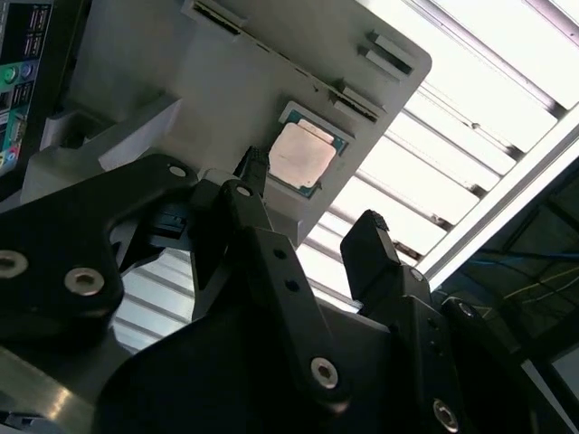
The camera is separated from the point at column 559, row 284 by 1330 mm.
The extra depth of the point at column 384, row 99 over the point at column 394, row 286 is 140 mm.
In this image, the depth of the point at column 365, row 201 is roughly 309 mm.
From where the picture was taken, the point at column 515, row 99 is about 264 mm away.
